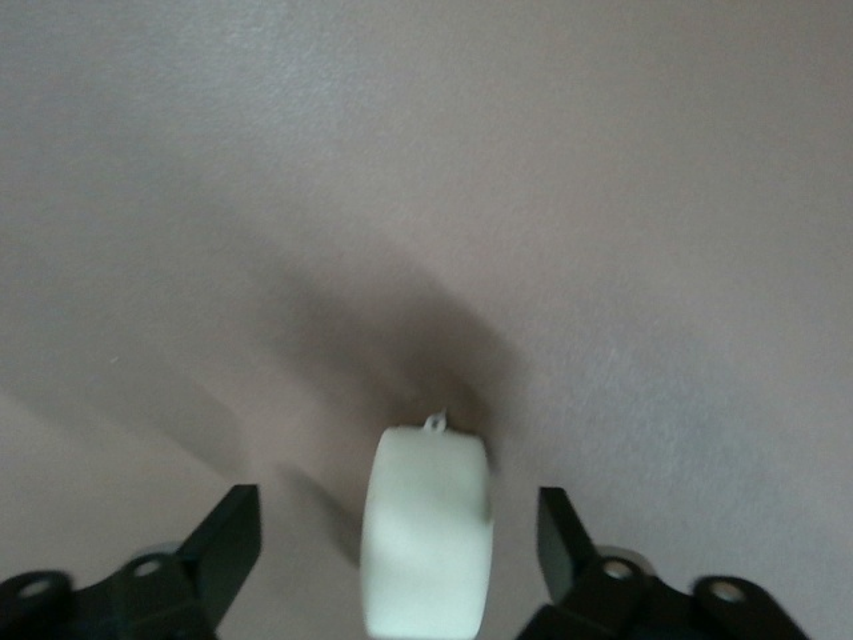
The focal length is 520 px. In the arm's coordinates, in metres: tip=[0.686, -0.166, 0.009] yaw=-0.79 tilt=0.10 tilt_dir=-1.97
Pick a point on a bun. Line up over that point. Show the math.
Bun: at (427, 527)
Spot straight below the gripper: (398, 521)
Offset right in the image: about 0.008 m
Offset up in the image: about 0.016 m
Image right, in the arm's axes = (cos(yaw), sin(yaw)) = (cos(-0.79), sin(-0.79)) = (0.704, -0.710)
Image up, in the arm's axes = (-sin(yaw), cos(yaw)) = (0.710, 0.704)
Move = offset right * image right + offset up * image up = 0.008 * (0.704, -0.710) + 0.016 * (0.710, 0.704) = (0.017, 0.006) m
New position = tip + move = (0.686, -0.166) + (0.017, 0.006) = (0.703, -0.160) m
Distance to move = sqrt(0.017^2 + 0.006^2) = 0.018 m
Lined up to begin with (within 0.02 m)? 0.018 < 0.02, so yes
